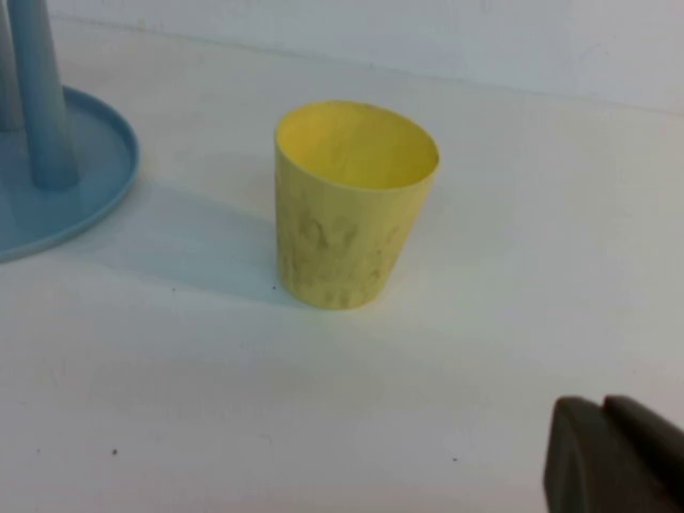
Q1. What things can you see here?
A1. A yellow cup, a round blue base with an upright post, a white tabletop and dark gripper tips.

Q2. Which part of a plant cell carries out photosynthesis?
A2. The chloroplast

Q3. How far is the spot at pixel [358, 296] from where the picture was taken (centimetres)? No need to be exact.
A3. That's 33 centimeters.

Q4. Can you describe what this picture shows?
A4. A yellow cup stands on a white surface, with part of a round blue object at the left edge and the dark tips of a gripper in the bottom right corner.

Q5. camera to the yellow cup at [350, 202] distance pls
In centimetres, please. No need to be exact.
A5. 27 centimeters from the camera.

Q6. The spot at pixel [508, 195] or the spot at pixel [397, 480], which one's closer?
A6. The spot at pixel [397, 480] is closer to the camera.

